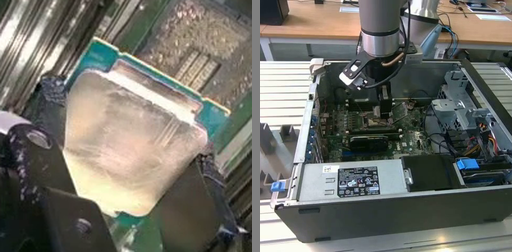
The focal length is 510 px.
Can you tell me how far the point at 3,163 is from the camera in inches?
4.28

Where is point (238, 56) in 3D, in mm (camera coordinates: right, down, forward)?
(44, -27, 205)

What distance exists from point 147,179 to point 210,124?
0.081ft

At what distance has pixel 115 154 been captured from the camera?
0.149 meters

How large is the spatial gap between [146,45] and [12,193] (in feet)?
0.375

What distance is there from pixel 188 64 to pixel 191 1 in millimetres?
25

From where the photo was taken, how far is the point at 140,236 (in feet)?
0.836

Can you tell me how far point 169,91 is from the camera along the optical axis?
144mm

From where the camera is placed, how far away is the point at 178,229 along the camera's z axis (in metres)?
0.142

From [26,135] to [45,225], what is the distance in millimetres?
35

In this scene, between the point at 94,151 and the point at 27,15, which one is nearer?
the point at 94,151

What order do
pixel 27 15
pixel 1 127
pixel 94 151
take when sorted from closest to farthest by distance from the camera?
pixel 1 127 → pixel 94 151 → pixel 27 15

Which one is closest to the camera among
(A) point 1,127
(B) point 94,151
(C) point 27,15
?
(A) point 1,127

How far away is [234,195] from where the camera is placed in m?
0.241

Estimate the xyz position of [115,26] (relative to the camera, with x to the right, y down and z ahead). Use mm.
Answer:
(-4, -38, 200)

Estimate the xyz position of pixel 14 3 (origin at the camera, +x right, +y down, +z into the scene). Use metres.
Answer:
(-0.042, -0.046, 0.192)

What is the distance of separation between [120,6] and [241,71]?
0.054 meters

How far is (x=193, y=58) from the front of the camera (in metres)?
0.205

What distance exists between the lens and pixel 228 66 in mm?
207

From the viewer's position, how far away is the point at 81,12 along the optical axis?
0.196m

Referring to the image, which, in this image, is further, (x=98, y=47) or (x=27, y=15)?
(x=27, y=15)

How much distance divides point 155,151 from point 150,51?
0.065 m
